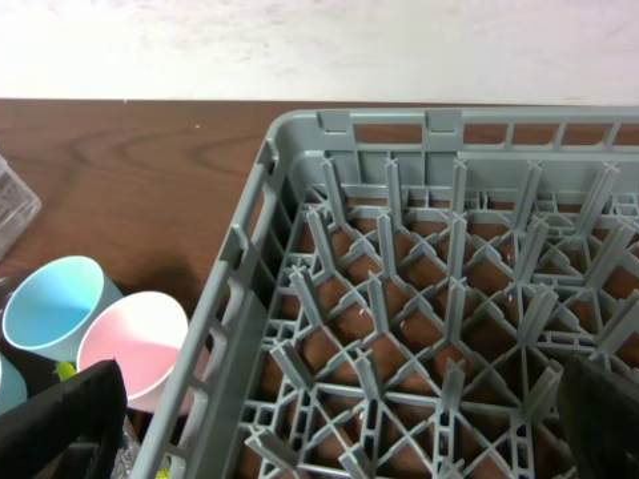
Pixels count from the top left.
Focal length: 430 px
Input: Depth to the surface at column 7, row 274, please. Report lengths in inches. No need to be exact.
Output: 19in or so.
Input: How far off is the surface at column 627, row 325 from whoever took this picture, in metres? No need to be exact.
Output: It's roughly 0.26m from the lens.
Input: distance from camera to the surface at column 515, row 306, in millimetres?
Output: It's about 331mm away.
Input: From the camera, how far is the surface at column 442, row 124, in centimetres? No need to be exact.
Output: The surface at column 442, row 124 sits about 36cm away.
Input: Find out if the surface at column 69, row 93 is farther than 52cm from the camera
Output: yes
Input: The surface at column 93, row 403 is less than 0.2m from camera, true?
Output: yes
